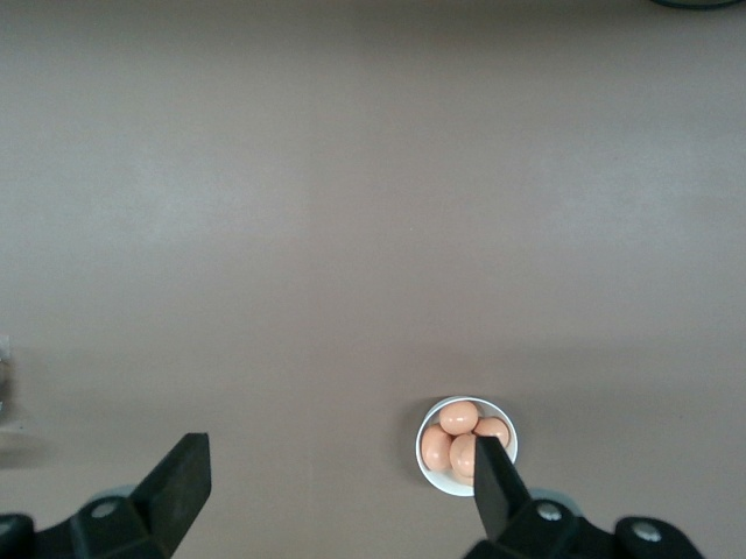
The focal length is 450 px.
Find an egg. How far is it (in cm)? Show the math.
Position in the image: (459, 416)
Endpoints: (440, 418), (478, 418)
Size in the image = 478 - 440 = 38 px
Real size ≈ 4.5 cm
Distance = focal length * real size / size in the image = 450 * 4.5 / 38 = 53.3 cm
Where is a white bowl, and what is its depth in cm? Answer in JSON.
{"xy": [444, 480], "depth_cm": 52.9}
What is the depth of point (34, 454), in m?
0.570
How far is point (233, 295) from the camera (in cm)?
55.5
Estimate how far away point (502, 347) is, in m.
0.559
